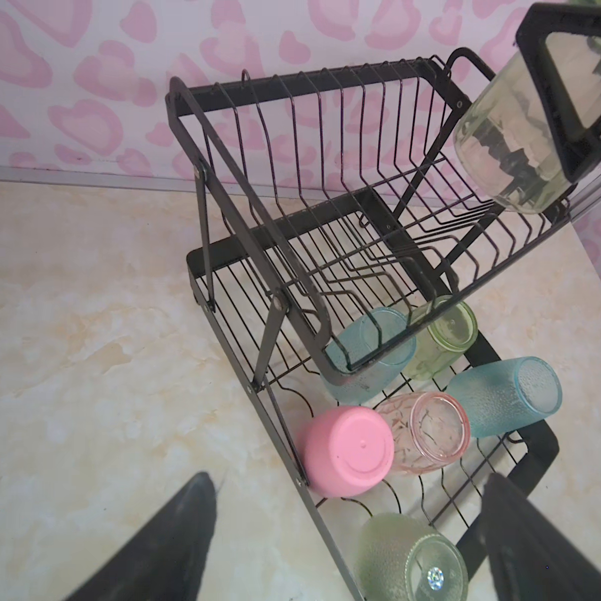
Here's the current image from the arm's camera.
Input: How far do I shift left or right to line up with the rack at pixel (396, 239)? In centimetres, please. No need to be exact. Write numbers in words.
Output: Right seven centimetres
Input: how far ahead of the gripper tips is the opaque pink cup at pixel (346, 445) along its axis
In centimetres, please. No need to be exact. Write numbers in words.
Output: Thirteen centimetres
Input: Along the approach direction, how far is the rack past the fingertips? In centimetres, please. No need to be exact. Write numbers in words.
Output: Forty-two centimetres
